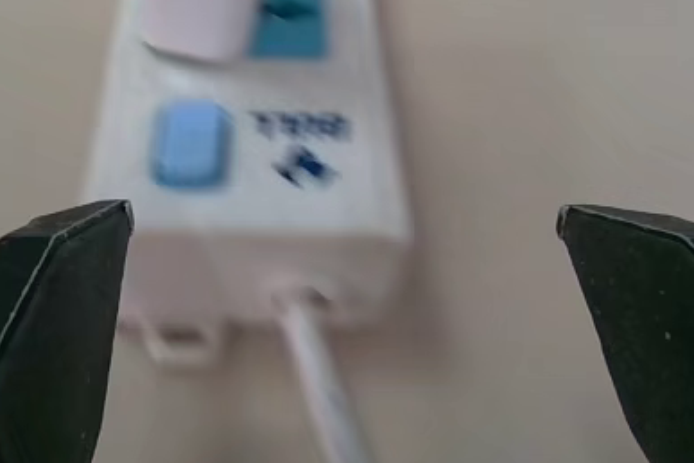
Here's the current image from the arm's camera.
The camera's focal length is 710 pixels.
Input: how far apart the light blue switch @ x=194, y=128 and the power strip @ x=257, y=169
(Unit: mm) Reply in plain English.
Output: The direct distance between the light blue switch @ x=194, y=128 and the power strip @ x=257, y=169 works out to 15 mm.
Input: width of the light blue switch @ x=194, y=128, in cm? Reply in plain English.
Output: The breadth of the light blue switch @ x=194, y=128 is about 1.4 cm.
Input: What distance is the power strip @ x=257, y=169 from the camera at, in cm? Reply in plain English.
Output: Looking through the camera, the power strip @ x=257, y=169 is about 13.4 cm away.
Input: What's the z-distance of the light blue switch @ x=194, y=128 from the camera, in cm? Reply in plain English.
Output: Measured from the camera, the light blue switch @ x=194, y=128 is 13.6 cm away.
